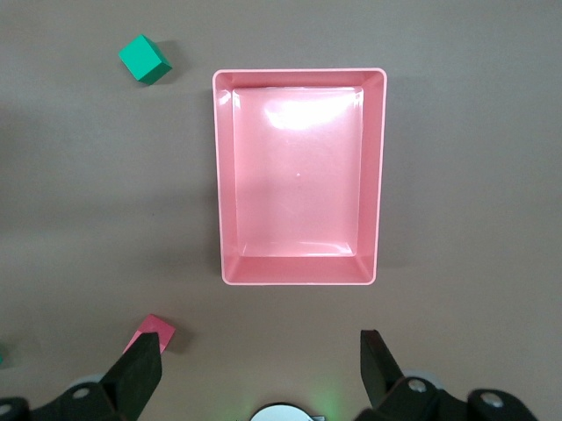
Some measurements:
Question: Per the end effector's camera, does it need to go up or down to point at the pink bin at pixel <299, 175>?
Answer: up

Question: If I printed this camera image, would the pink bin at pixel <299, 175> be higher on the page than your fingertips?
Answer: yes

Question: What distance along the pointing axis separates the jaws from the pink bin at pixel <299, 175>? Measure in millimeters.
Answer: 438mm

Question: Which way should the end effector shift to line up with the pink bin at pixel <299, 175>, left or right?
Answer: right

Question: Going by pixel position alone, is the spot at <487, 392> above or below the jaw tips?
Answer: below

